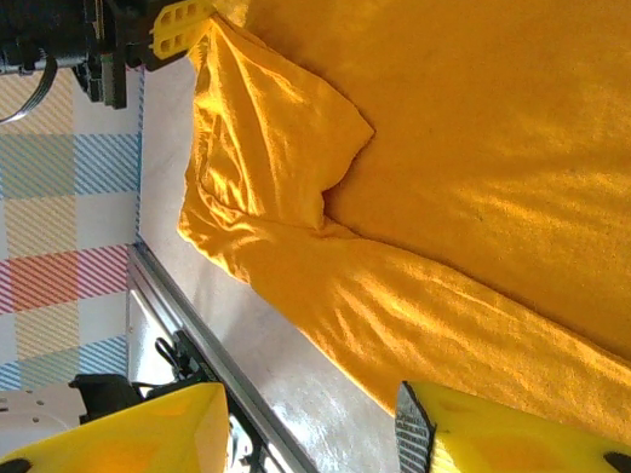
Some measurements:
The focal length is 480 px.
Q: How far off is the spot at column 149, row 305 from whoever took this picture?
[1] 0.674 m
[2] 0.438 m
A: 1
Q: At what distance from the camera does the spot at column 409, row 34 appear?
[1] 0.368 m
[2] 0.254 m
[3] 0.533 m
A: 2
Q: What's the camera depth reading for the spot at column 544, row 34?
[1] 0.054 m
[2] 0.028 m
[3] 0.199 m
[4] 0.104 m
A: 3
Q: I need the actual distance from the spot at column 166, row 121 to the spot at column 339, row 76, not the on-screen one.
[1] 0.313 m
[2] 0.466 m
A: 1
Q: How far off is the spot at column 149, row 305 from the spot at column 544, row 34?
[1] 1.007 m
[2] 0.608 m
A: 2
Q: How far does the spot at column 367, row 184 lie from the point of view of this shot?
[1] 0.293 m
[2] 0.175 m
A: 1
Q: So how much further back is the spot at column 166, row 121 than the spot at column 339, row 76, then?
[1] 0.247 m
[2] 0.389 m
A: 1
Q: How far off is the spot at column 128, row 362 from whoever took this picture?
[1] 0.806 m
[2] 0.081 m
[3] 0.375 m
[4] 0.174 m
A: 1
